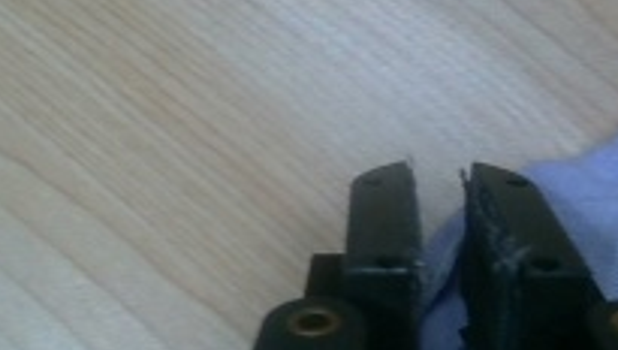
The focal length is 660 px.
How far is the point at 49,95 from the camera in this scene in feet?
0.454

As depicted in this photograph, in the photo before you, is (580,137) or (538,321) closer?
(538,321)

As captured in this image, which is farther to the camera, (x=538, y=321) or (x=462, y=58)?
(x=462, y=58)

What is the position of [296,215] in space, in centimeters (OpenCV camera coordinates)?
(-0.2, 0.7, 12.1)

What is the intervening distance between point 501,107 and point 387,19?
0.096ft

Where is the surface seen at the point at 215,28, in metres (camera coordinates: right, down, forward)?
(-0.019, -0.030, 0.137)

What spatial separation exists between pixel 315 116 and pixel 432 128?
0.023m

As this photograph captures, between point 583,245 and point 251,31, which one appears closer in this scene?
point 583,245

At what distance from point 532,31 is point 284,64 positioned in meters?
0.049

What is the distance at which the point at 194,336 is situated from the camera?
0.117 m

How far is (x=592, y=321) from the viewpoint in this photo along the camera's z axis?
6.5cm

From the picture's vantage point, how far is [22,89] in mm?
140

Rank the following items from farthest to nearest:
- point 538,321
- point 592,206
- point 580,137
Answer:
point 580,137 → point 592,206 → point 538,321

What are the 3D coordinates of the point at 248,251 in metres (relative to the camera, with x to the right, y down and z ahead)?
(-0.011, 0.014, 0.120)

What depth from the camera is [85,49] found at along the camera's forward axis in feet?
0.460

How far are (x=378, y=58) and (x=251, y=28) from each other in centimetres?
2.7

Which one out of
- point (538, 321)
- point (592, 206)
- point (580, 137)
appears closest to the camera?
point (538, 321)

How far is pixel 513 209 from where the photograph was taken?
8.4cm

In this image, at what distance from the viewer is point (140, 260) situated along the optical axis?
12.4cm

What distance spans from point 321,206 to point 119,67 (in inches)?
2.04

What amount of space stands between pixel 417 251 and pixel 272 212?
49 mm

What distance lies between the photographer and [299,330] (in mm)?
68

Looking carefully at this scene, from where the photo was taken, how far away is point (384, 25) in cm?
13.0
